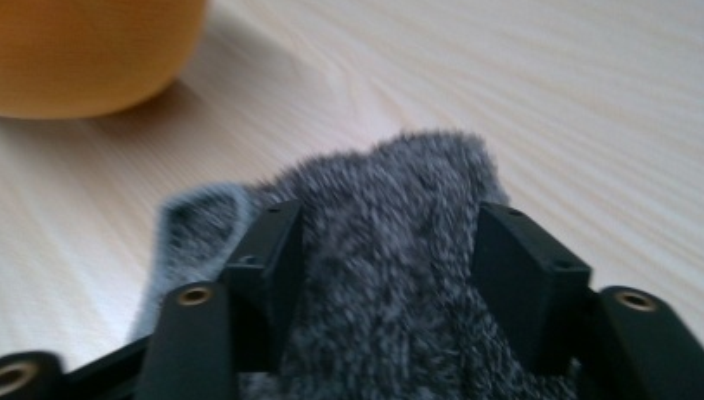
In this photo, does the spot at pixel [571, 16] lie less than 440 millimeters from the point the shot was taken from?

yes

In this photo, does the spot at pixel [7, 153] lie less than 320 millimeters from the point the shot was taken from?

yes

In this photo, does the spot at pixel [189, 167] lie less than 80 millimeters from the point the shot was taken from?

no

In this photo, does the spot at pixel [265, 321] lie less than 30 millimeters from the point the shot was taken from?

no

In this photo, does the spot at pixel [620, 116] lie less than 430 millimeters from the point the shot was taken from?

yes

